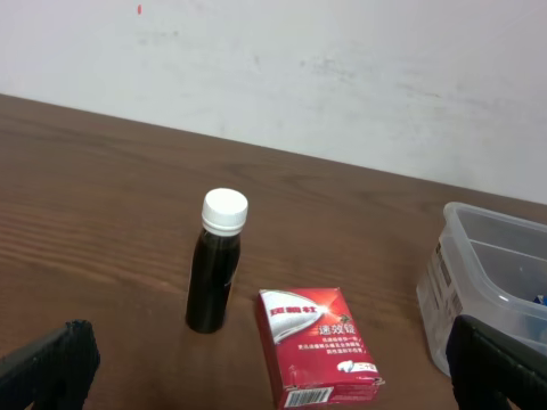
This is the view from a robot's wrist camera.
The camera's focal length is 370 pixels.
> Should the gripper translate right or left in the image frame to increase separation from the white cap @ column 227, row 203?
Right.
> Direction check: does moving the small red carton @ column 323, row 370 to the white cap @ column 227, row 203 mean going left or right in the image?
Left.
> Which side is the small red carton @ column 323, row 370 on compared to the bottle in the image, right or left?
Right.
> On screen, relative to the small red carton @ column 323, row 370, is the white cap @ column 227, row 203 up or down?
Up.
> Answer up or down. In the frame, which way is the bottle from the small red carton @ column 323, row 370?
Up.
